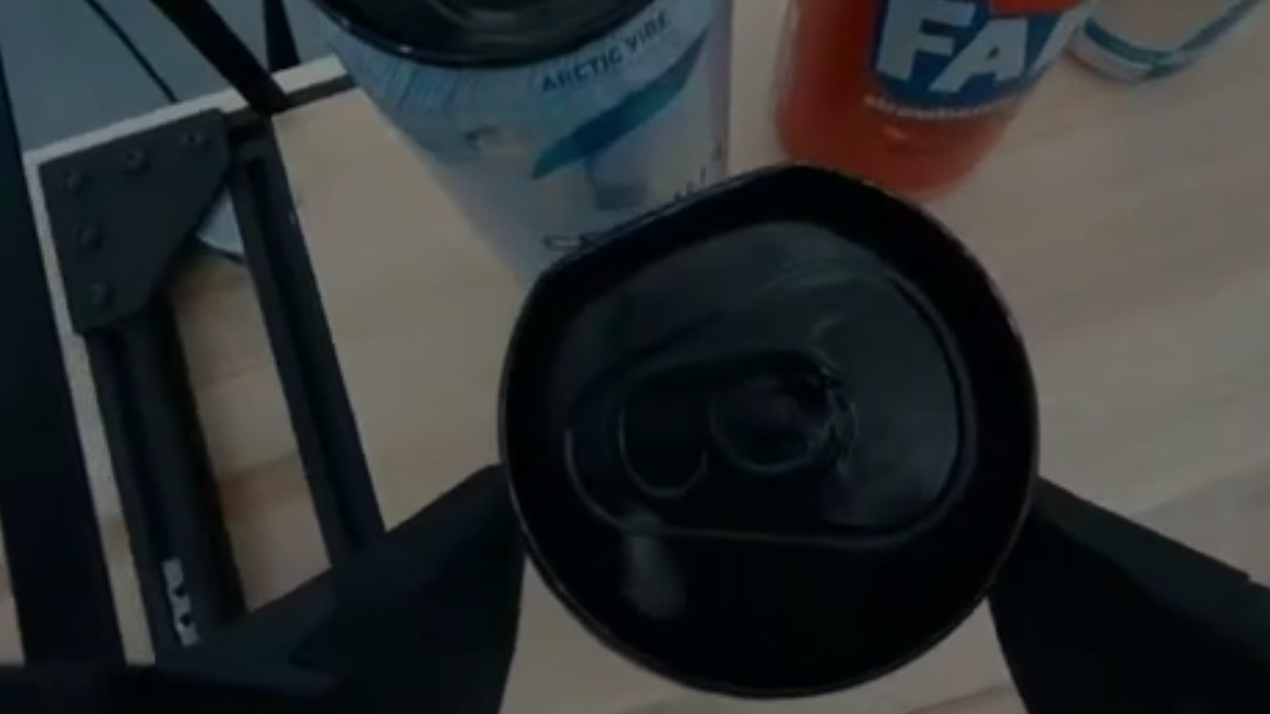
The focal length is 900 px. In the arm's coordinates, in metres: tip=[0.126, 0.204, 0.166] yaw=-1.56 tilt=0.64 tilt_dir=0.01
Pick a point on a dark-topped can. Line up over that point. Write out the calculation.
Dark-topped can: pixel (765, 458)
Where the gripper would land: (775, 519)
Gap right in the image ≈ -0.003 m
Gap up in the image ≈ 0.004 m
Image right, in the arm's axes = (cos(yaw), sin(yaw)) = (cos(-1.56), sin(-1.56)) = (0.011, -1.000)
Image up, in the arm's axes = (-sin(yaw), cos(yaw)) = (1.000, 0.011)
Move = gap right · image right + gap up · image up = -0.003 · (0.011, -1.000) + 0.004 · (1.000, 0.011) = (0.004, 0.003) m
Goal = tip + move = (0.126, 0.204) + (0.004, 0.003) = (0.130, 0.207) m
Distance to move = √(0.004² + 0.003²) = 0.005 m
Already lined up (within 0.02 m)? 0.005 < 0.02, so yes
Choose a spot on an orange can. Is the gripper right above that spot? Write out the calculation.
Orange can: pixel (958, 1)
Where the gripper would land: (775, 519)
Gap right in the image ≈ 0.038 m
Gap up in the image ≈ 0.097 m
Image right, in the arm's axes = (cos(yaw), sin(yaw)) = (cos(-1.56), sin(-1.56)) = (0.011, -1.000)
Image up, in the arm's axes = (-sin(yaw), cos(yaw)) = (1.000, 0.011)
Move = gap right · image right + gap up · image up = 0.038 · (0.011, -1.000) + 0.097 · (1.000, 0.011) = (0.097, -0.037) m
Goal = tip + move = (0.126, 0.204) + (0.097, -0.037) = (0.223, 0.167) m
Distance to move = √(0.097² + (-0.037)²) = 0.104 m
Lined up (within 0.02 m)? 0.104 ≥ 0.02, so no
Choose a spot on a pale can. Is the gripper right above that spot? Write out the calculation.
Pale can: pixel (527, 9)
Where the gripper would land: (775, 519)
Gap right in the image ≈ -0.029 m
Gap up in the image ≈ 0.055 m
Image right, in the arm's axes = (cos(yaw), sin(yaw)) = (cos(-1.56), sin(-1.56)) = (0.011, -1.000)
Image up, in the arm's axes = (-sin(yaw), cos(yaw)) = (1.000, 0.011)
Move = gap right · image right + gap up · image up = -0.029 · (0.011, -1.000) + 0.055 · (1.000, 0.011) = (0.055, 0.030) m
Goal = tip + move = (0.126, 0.204) + (0.055, 0.030) = (0.181, 0.234) m
Distance to move = √(0.055² + 0.030²) = 0.063 m
Lined up (within 0.02 m)? 0.063 ≥ 0.02, so no
